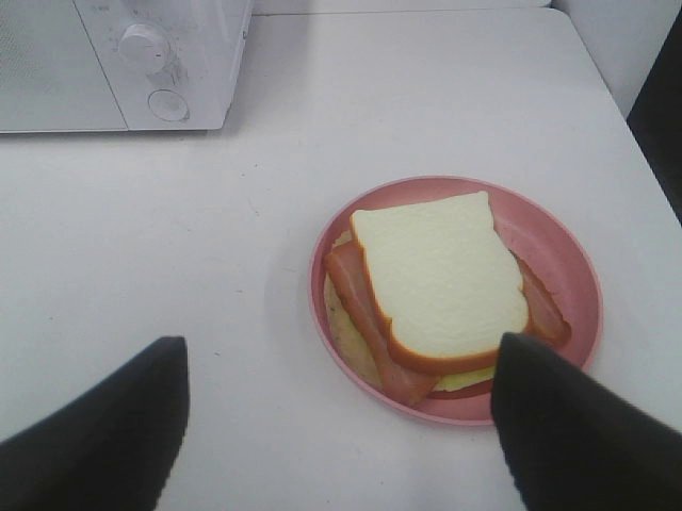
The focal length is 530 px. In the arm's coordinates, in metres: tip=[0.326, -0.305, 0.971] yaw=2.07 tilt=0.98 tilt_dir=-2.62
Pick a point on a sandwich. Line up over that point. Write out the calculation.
Sandwich: pixel (439, 279)
Going straight down, the gripper lands: below the picture
Gap right in the picture ≈ 0.067 m
Gap up in the picture ≈ 0.140 m
Picture right, in the arm's axes = (cos(yaw), sin(yaw)) = (cos(2.07), sin(2.07)) = (-0.479, 0.878)
Picture up, in the arm's axes = (-sin(yaw), cos(yaw)) = (-0.878, -0.479)
Move = gap right · picture right + gap up · picture up = 0.067 · (-0.479, 0.878) + 0.140 · (-0.878, -0.479) = (-0.155, -0.008) m
Target = tip + move = (0.326, -0.305) + (-0.155, -0.008) = (0.171, -0.313) m
Distance to move = √((-0.155)² + (-0.008)²) = 0.155 m
Lined up before the move (within 0.02 m)? 0.155 ≥ 0.02, so no
